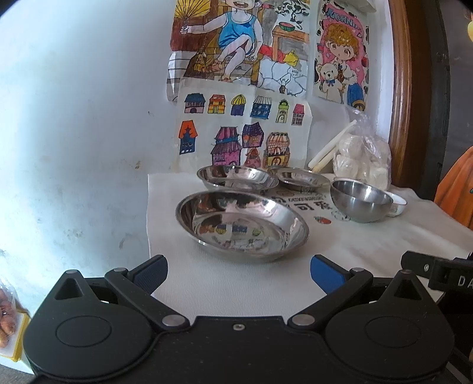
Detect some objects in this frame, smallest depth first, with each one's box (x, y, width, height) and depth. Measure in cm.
- deep stainless steel bowl: [176, 190, 133, 72], 28.7 cm
- deep stainless steel bowl: [330, 180, 63, 43], 31.7 cm
- white bowl: [386, 192, 21, 25], 36.0 cm
- colorful wall poster: [167, 0, 143, 100], 45.2 cm
- deep stainless steel bowl: [197, 165, 82, 29], 47.2 cm
- colorful wall poster: [172, 78, 140, 95], 49.8 cm
- deep stainless steel bowl: [268, 166, 62, 27], 55.8 cm
- clear plastic bag: [333, 108, 58, 82], 55.9 cm
- colorful wall poster: [314, 0, 55, 111], 55.9 cm
- wooden rolling pin: [308, 120, 49, 49], 62.2 cm
- wooden rolling pin: [312, 145, 25, 28], 62.4 cm

